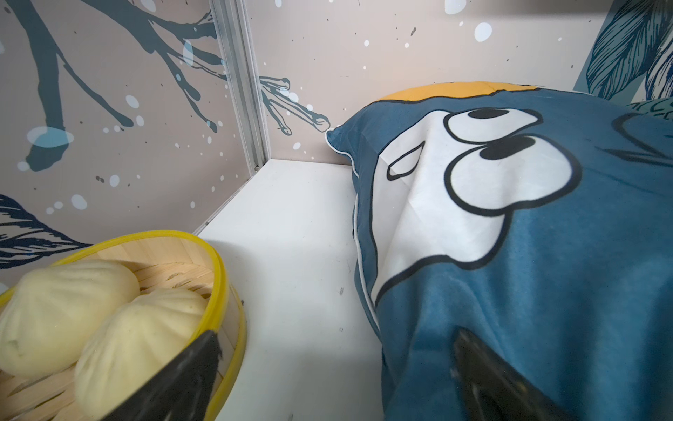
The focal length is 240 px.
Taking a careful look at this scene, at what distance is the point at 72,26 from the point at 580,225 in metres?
0.401

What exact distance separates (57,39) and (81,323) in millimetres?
236

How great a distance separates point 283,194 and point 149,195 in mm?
178

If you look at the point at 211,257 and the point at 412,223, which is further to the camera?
the point at 211,257

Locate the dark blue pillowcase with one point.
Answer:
(510, 255)

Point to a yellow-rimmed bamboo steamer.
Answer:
(218, 277)

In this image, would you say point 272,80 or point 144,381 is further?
point 272,80

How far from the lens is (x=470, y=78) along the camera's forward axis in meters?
0.390

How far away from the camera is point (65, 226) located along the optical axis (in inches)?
9.05

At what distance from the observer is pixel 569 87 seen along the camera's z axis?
369mm

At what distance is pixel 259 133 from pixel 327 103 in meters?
0.160

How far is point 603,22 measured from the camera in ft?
1.066

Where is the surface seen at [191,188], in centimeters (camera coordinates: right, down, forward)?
(-22.9, -2.7, 37.6)

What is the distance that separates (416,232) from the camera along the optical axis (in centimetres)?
12.1

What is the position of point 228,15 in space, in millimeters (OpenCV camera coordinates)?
(-173, -290, 382)

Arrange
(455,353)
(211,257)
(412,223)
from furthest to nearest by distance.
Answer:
(211,257) → (412,223) → (455,353)

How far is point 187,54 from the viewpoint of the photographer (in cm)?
34.3

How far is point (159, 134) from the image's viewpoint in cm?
31.5

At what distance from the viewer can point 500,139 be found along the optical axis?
0.147 meters
